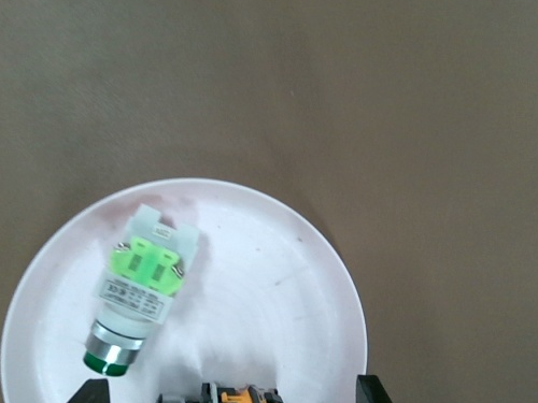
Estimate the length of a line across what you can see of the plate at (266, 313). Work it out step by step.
Physical size ≈ 18.3 cm
Edges: (3, 330), (365, 330)
Size in the image = 365 − 3 = 362 px
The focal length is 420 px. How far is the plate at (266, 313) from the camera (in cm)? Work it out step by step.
Depth = focal length × physical size ÷ size in the image = 420 × 18.3 ÷ 362 = 21.2 cm
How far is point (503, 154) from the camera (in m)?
0.247
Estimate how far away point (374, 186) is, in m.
0.238
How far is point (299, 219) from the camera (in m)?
0.219
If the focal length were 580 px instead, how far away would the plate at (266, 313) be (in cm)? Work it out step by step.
Depth = focal length × physical size ÷ size in the image = 580 × 18.3 ÷ 362 = 29.3 cm
